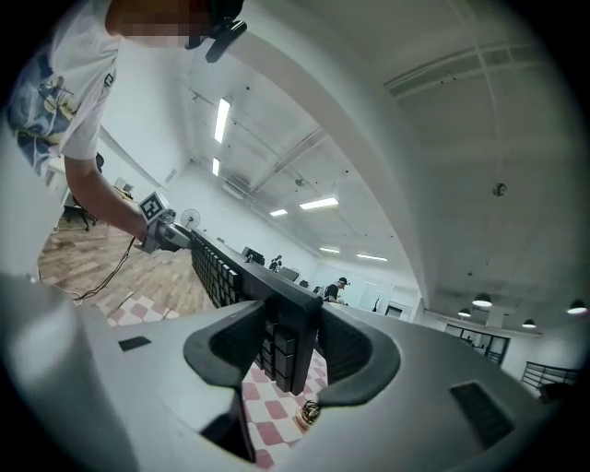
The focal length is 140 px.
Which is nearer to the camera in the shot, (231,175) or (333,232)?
(231,175)

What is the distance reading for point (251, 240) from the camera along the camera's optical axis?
6.250m

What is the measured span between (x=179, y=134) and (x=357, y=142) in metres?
4.968

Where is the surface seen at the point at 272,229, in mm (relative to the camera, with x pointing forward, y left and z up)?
(6814, 1060, 279)

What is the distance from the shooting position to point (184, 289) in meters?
2.073

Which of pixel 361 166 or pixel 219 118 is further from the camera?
pixel 219 118

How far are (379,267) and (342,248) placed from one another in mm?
2312

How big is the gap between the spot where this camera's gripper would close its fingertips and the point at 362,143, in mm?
1103

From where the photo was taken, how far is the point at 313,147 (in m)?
2.711

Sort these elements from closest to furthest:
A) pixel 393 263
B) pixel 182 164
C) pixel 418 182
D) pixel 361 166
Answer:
pixel 361 166
pixel 418 182
pixel 182 164
pixel 393 263

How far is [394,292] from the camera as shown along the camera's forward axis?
4.752 meters

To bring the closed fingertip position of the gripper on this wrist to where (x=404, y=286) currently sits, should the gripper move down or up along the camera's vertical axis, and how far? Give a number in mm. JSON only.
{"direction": "down", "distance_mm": 1930}

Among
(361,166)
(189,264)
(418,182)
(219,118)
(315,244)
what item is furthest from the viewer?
(315,244)

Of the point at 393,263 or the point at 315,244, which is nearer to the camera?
the point at 393,263

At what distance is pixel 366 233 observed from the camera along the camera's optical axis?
5.098 m

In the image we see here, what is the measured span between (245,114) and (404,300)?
7.629 metres

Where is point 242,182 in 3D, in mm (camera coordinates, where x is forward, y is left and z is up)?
(5359, 2096, 2168)

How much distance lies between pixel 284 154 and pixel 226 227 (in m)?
4.054

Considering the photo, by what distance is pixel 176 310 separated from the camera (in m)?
1.440

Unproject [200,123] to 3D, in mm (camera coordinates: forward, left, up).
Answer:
(2774, 2548, 3052)

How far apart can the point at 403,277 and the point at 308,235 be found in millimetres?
4960

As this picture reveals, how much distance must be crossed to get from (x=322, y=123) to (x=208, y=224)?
5826 millimetres

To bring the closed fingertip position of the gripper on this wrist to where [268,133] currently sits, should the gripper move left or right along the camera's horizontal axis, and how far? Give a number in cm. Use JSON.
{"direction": "left", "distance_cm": 54.8}

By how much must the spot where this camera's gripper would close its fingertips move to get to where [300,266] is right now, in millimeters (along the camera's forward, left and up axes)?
(7529, -398, -1735)

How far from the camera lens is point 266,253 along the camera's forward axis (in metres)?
6.626

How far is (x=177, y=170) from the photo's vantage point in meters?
4.211

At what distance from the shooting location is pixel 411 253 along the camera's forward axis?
176.7 centimetres
